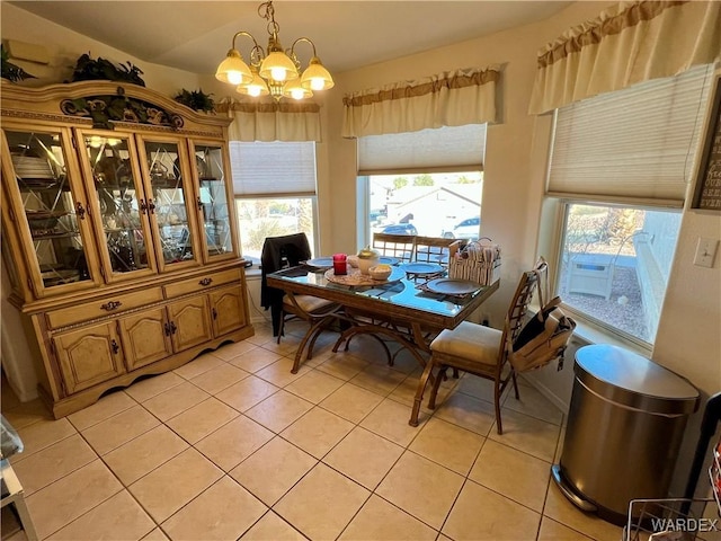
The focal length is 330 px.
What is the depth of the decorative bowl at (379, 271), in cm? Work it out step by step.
Edges: (368, 271), (391, 271)
True span ≈ 15.5 cm
Span in pixels = 391 − 368 = 23 px
Distance = focal length × true span ÷ span in pixels = 330 × 15.5 ÷ 23 = 222.4 cm
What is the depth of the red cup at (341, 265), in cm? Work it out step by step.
Edges: (340, 253), (339, 275)
True span ≈ 15.9 cm
Span in pixels = √((340 − 339)² + (275 − 253)²) = 22 px
Distance = focal length × true span ÷ span in pixels = 330 × 15.9 ÷ 22 = 238.5 cm
